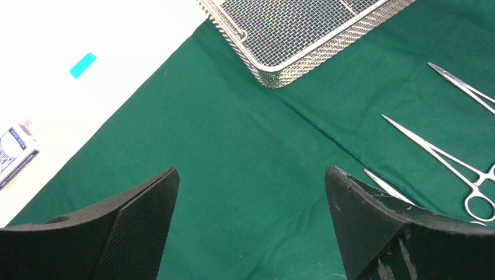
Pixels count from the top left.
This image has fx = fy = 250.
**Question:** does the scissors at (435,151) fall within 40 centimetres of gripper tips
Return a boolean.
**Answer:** true

